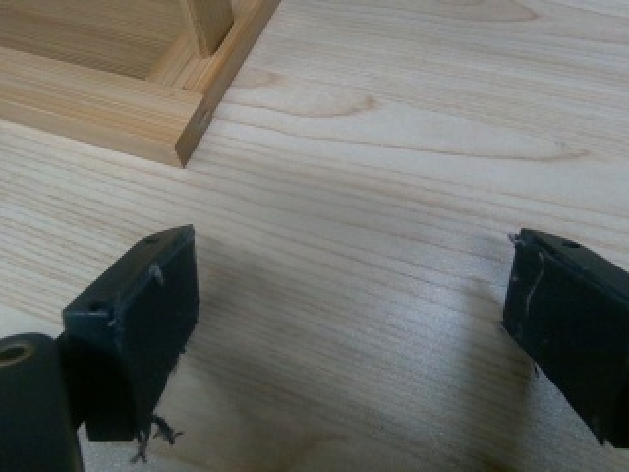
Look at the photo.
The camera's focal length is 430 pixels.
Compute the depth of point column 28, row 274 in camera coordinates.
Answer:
10.8 centimetres
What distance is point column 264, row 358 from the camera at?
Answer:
9.9 centimetres
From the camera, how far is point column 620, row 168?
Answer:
12.6 centimetres
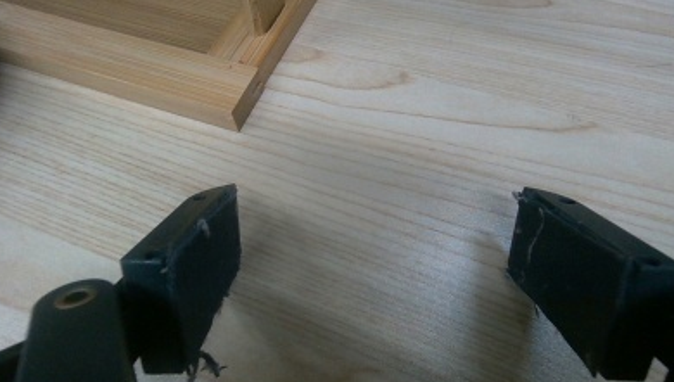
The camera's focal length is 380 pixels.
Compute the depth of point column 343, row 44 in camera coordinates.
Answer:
14.5 centimetres
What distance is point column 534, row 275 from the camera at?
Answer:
8.3 centimetres
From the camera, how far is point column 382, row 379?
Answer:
9.0 centimetres
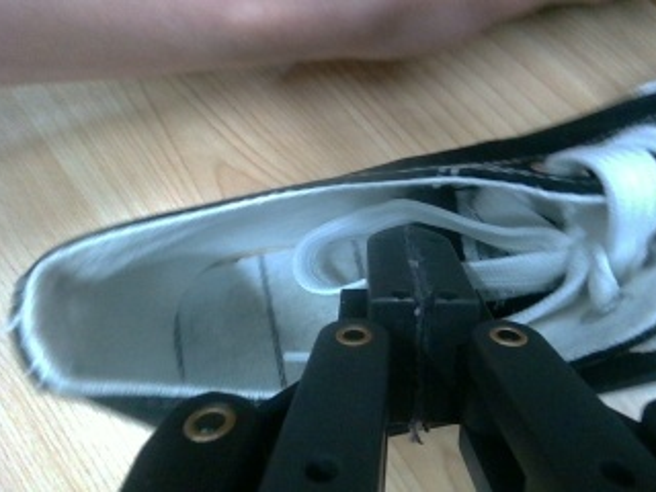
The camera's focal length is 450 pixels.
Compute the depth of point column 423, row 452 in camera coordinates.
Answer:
14.2 centimetres
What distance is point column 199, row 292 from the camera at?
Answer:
14.8 centimetres
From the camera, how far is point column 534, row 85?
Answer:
16.8 centimetres
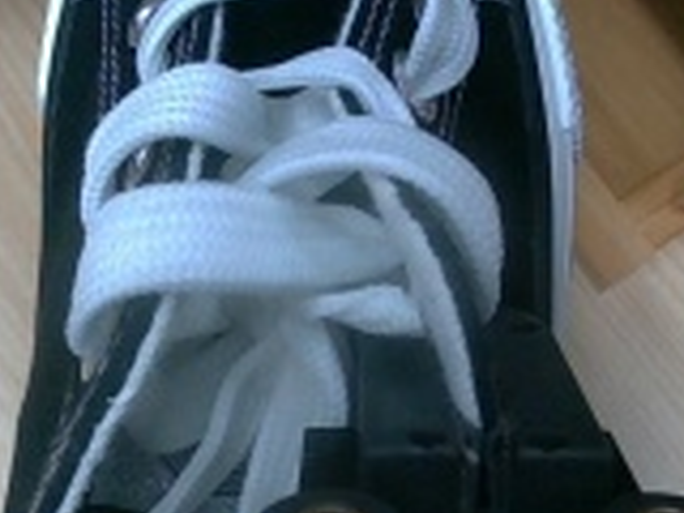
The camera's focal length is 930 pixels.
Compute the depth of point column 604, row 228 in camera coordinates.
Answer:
29.9 centimetres
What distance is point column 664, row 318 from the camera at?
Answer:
30.3 centimetres
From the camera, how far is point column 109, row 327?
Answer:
10.0 centimetres
